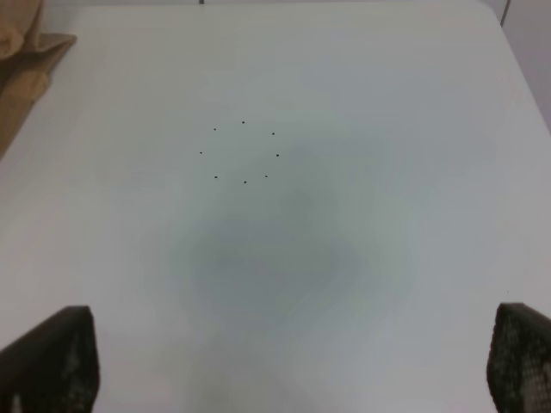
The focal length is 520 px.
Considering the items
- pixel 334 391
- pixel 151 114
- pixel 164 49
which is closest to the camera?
pixel 334 391

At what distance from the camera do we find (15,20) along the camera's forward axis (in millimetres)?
563

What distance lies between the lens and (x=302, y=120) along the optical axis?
0.561 meters

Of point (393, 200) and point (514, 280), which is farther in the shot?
point (393, 200)

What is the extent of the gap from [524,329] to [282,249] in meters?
0.355

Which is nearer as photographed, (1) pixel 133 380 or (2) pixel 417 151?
(1) pixel 133 380

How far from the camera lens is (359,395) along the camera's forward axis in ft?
1.235

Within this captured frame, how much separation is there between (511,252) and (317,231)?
168mm

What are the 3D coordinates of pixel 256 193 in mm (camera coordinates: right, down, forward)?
(-19, -13, 496)

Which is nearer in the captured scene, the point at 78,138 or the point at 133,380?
the point at 133,380

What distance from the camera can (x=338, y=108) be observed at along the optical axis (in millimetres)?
574

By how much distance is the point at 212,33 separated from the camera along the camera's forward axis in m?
0.664

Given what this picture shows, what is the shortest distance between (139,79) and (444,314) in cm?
41.4

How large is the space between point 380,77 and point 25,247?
414 mm

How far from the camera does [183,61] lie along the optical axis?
0.626 metres

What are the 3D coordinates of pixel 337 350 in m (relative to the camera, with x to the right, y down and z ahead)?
(0.046, 0.108, 0.397)

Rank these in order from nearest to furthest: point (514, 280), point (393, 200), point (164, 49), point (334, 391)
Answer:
1. point (334, 391)
2. point (514, 280)
3. point (393, 200)
4. point (164, 49)

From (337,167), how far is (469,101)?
0.598 ft

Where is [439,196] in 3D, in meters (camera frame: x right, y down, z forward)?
(0.152, -0.010, 0.495)

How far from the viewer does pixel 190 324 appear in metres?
0.409

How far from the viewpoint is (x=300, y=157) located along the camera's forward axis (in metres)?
0.526

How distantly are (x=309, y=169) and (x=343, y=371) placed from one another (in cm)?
20.5

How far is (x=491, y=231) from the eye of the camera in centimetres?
47.0
